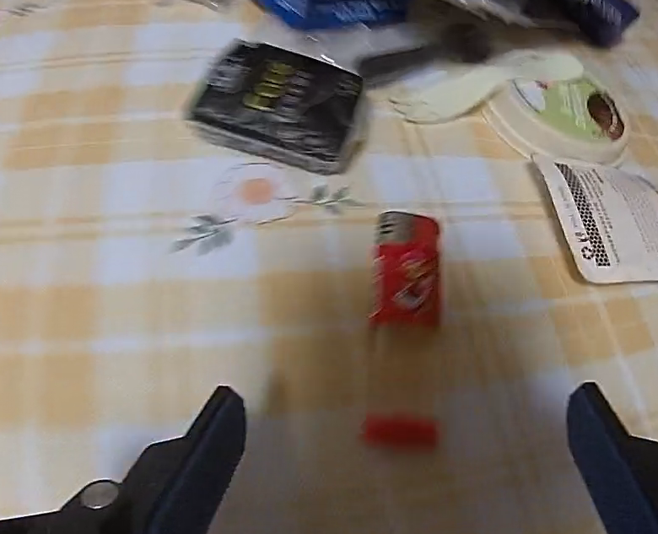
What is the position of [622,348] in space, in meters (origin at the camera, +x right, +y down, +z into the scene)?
(0.116, 0.034, 0.182)

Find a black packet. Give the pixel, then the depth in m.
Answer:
[276,105], 0.194 m

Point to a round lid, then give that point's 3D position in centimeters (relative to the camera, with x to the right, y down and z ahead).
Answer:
[563,112], at (11.6, -7.8, 23.2)

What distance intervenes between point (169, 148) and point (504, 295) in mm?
145

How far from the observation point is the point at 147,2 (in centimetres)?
26.0

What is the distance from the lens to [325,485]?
0.14 m

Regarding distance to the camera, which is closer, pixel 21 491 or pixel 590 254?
pixel 21 491

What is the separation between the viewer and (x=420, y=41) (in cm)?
26.1

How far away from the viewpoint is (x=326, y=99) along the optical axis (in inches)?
7.80

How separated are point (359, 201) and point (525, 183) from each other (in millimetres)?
81

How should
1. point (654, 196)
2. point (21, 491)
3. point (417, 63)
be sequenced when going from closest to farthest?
point (21, 491), point (654, 196), point (417, 63)

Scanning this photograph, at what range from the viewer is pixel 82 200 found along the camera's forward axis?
0.18 meters

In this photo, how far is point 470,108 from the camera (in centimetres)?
24.1

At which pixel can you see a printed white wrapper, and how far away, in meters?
(634,218), 0.205 meters

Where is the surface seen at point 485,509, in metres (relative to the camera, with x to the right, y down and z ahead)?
(0.046, 0.075, 0.143)

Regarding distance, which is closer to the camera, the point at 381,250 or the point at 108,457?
the point at 108,457

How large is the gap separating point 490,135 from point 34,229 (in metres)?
0.21

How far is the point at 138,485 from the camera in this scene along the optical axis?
7.9cm

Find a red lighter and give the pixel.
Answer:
(407,270)

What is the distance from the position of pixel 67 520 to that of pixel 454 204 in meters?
0.18

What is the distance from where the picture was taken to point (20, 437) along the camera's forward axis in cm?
13.3
